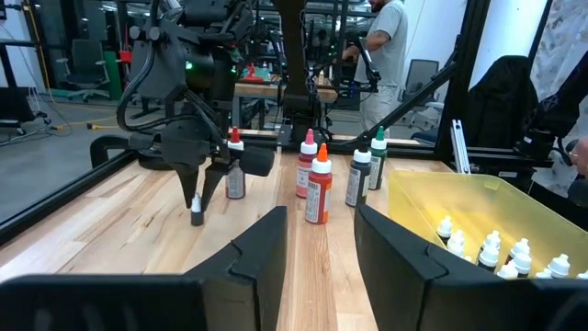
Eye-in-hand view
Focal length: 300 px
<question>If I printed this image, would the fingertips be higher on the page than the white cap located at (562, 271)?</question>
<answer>Yes.</answer>
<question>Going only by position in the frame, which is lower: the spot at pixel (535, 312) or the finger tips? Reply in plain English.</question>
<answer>In the frame, the spot at pixel (535, 312) appears lower than the finger tips.</answer>
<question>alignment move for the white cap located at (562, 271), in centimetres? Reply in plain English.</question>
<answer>Needs 25.8cm to the right and 14.4cm down to point at the white cap located at (562, 271).</answer>
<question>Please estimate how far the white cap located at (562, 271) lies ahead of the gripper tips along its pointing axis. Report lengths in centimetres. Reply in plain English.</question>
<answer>Approx. 14.8cm.</answer>
